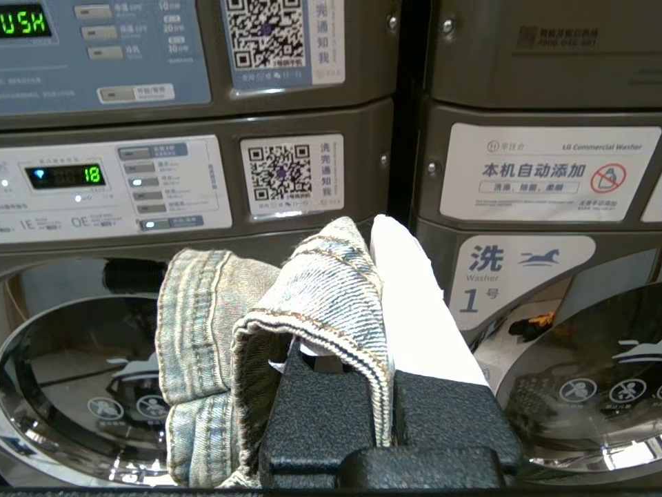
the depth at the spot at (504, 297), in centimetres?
53.5 cm
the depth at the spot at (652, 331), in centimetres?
60.5 cm
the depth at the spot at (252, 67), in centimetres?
38.4 cm
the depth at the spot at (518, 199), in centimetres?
45.5 cm
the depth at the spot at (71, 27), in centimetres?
34.5 cm
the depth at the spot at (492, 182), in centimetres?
44.4 cm
